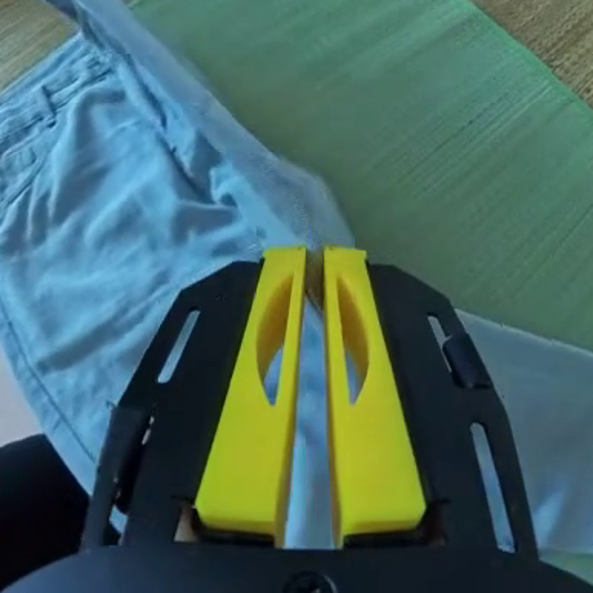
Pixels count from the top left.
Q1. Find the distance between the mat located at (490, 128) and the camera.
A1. Around 551 millimeters.

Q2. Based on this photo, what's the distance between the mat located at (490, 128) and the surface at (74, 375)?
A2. Around 636 millimeters.

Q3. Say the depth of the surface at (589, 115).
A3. Around 551 millimeters.

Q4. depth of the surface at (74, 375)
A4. Around 464 millimeters.

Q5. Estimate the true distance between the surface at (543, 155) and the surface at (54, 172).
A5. Around 686 millimeters.

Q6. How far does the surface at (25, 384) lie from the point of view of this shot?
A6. Around 462 millimeters.

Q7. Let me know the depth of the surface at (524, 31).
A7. Around 583 millimeters.

